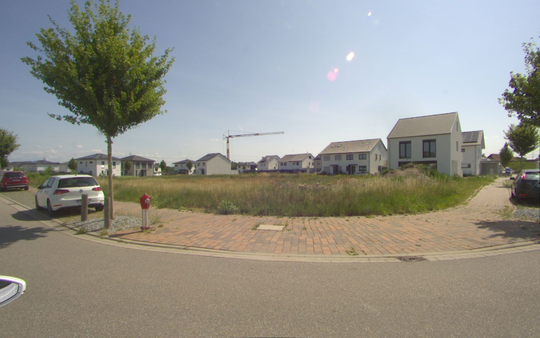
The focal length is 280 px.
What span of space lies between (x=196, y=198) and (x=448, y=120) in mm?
40306

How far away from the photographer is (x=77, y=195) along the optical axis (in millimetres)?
10239

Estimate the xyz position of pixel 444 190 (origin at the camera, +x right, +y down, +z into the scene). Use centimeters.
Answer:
(798, 73, 1267)

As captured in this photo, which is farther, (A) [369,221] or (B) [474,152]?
(B) [474,152]

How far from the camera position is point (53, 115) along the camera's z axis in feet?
26.2

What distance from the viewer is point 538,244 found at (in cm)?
600

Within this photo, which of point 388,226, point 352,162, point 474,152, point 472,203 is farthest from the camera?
point 352,162

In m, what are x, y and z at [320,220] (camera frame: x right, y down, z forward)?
(1.56, 1.37, 8.51)

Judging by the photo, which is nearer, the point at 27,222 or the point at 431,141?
the point at 27,222

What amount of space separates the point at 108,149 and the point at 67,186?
3.01 meters

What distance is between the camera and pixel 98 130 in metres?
8.15

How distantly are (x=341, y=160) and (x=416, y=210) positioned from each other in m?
65.1

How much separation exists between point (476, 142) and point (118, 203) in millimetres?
63927

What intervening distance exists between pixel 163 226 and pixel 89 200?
4047mm

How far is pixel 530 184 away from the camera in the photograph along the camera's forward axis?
1152 centimetres

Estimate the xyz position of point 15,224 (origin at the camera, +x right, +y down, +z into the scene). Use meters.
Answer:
(-7.98, 1.50, 8.65)

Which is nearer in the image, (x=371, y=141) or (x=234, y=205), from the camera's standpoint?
(x=234, y=205)

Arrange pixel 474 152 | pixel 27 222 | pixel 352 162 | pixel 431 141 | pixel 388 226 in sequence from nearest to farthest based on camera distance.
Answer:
pixel 388 226 < pixel 27 222 < pixel 431 141 < pixel 474 152 < pixel 352 162

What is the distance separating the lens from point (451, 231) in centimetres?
703

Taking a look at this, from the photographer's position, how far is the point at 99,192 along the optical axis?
426 inches

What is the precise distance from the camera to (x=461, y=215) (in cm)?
918

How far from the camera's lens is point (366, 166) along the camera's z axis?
225ft

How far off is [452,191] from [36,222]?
18523 mm
